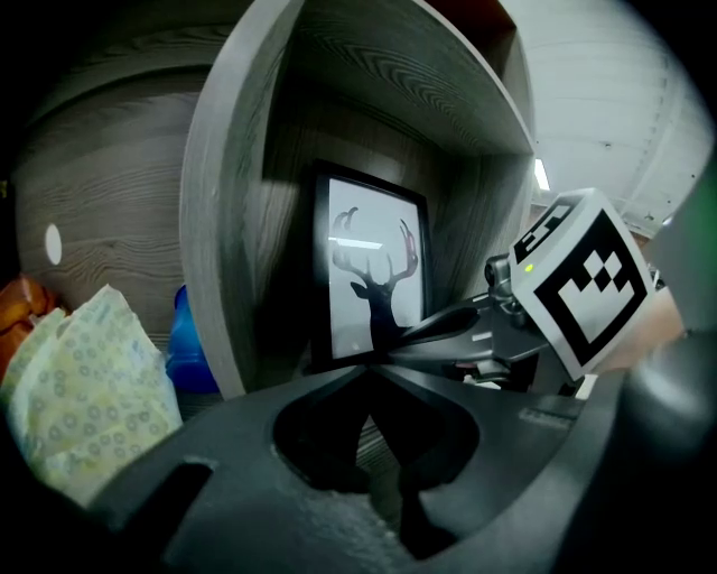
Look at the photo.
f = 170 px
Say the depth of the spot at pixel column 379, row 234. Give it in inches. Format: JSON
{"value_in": 6.9}
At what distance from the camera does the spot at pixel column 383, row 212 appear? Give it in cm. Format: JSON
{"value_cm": 17.7}
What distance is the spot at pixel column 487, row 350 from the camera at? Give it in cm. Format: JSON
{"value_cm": 8.2}
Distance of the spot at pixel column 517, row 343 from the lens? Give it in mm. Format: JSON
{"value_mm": 72}
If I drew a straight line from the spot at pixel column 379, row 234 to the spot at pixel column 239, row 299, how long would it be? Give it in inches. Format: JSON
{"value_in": 5.6}
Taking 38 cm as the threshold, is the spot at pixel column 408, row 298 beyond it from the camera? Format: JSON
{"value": false}
